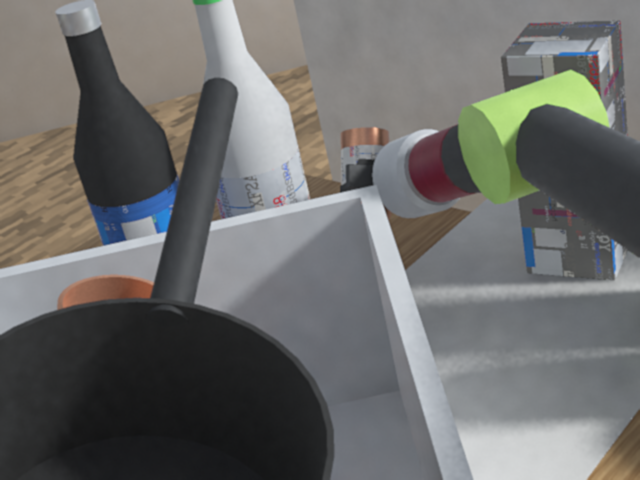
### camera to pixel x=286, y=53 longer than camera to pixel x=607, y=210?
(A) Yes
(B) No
A

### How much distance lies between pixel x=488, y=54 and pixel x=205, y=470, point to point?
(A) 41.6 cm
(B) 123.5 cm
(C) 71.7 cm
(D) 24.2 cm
C

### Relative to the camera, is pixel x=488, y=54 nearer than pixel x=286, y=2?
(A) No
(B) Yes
B

